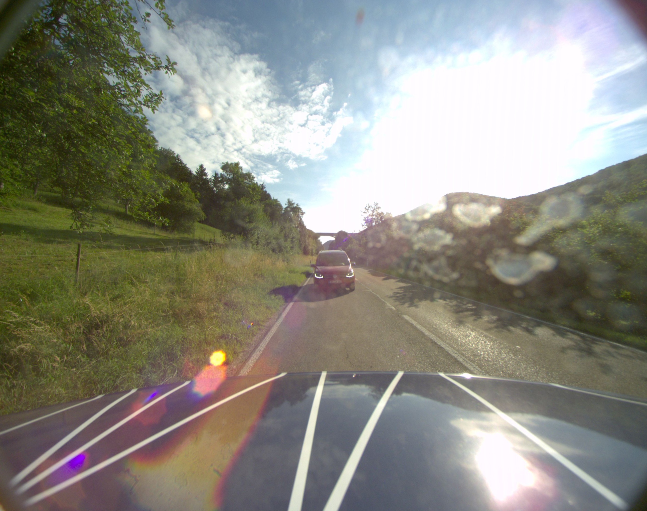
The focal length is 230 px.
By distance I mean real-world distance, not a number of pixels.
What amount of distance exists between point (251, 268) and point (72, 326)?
8691mm

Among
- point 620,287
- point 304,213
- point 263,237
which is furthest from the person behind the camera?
point 304,213

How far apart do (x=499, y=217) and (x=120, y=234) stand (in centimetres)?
2605

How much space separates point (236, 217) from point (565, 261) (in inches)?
766

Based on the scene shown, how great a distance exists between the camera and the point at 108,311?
4590mm

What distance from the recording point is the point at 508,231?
10.7 metres

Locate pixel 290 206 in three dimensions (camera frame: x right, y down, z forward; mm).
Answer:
(-5435, -8102, 35786)

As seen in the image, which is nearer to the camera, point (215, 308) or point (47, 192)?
point (47, 192)

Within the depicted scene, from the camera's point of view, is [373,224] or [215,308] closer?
[215,308]

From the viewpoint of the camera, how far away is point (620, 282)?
6411mm

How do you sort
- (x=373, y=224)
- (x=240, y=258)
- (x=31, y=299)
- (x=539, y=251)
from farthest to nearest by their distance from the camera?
1. (x=373, y=224)
2. (x=240, y=258)
3. (x=539, y=251)
4. (x=31, y=299)

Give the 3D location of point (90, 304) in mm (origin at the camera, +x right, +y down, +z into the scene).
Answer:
(-4917, 967, 4760)

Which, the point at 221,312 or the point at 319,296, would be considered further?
the point at 319,296

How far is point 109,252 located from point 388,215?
1808 inches

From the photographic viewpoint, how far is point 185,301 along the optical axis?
663cm

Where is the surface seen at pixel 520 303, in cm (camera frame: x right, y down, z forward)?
(748, 173, 867)

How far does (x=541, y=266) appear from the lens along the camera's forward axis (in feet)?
24.4

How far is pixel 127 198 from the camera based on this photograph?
3.88 metres

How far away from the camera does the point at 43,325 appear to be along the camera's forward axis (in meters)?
3.46

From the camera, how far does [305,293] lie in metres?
10.1

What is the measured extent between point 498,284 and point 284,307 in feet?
32.0

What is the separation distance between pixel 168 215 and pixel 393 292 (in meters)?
37.3

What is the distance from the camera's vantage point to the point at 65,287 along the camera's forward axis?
518 cm
